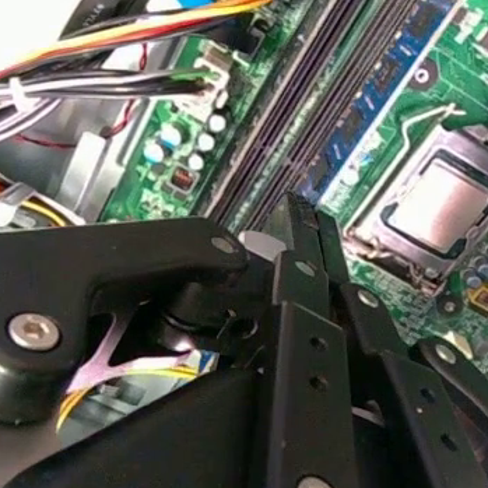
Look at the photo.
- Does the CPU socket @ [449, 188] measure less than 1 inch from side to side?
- No.
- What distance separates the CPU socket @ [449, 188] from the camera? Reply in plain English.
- 8.6 inches from the camera.
